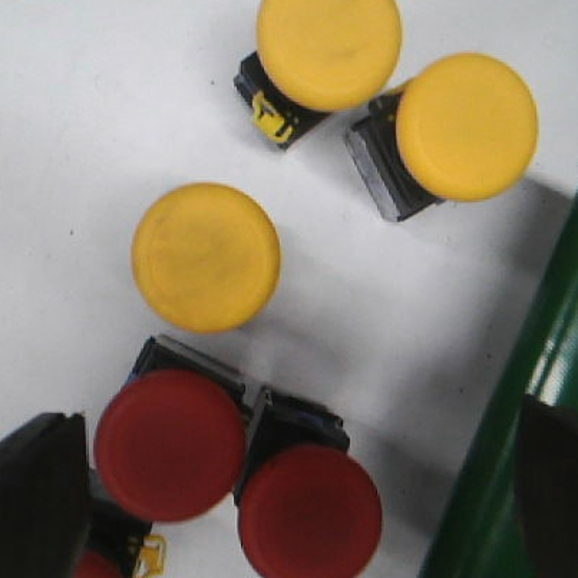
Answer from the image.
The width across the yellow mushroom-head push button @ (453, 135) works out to 36mm.
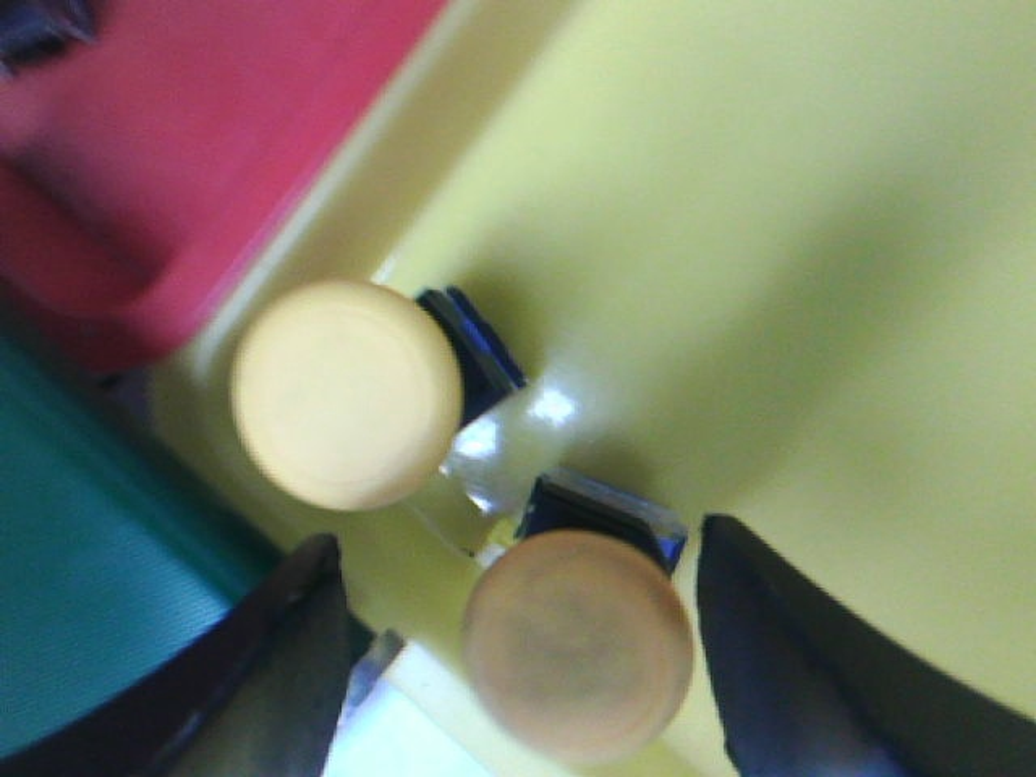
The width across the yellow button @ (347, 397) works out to 39mm.
